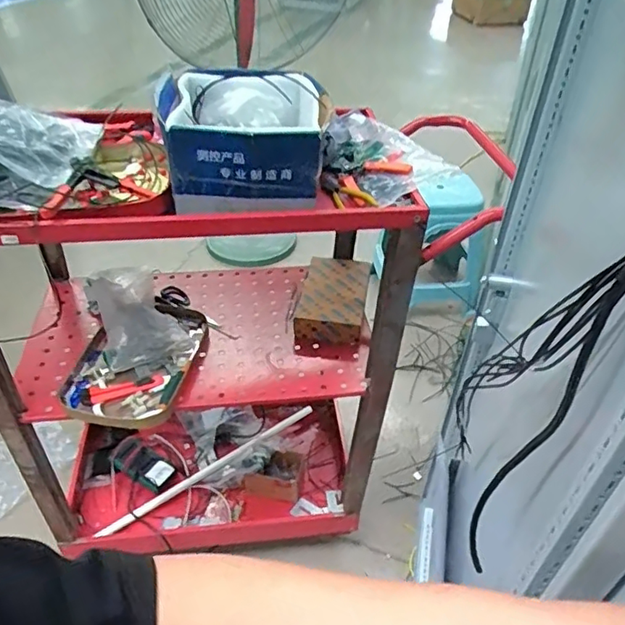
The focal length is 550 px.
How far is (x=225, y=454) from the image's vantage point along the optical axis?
1441 millimetres

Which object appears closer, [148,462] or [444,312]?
[148,462]

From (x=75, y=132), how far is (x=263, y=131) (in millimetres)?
350

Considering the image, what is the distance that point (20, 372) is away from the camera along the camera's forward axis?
0.987 m

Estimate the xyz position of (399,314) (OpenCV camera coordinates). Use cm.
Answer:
(14.5, 0.3, 92.1)

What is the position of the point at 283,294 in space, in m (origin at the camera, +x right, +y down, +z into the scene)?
(-0.062, -0.038, 1.201)

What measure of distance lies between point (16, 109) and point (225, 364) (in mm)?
538

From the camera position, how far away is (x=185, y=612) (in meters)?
0.277

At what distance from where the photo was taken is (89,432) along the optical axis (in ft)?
4.722

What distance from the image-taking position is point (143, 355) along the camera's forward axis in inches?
40.11

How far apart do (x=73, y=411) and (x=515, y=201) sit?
2.481 feet

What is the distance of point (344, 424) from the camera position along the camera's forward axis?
159.9 cm

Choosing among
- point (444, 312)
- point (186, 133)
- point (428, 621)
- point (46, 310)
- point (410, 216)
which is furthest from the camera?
point (444, 312)

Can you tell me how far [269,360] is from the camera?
1.066 m

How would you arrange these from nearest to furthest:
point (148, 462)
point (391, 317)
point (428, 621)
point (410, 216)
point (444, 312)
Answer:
point (428, 621) → point (410, 216) → point (391, 317) → point (148, 462) → point (444, 312)

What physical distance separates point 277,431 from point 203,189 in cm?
91.7

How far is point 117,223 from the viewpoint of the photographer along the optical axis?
0.716 metres

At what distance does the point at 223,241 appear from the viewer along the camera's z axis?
2.236 meters

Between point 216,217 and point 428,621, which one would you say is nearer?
point 428,621

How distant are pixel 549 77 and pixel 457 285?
143.6cm

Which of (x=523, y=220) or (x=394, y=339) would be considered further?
(x=394, y=339)

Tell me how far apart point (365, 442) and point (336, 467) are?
399mm

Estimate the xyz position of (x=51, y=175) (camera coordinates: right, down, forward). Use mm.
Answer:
(-365, -191, 775)
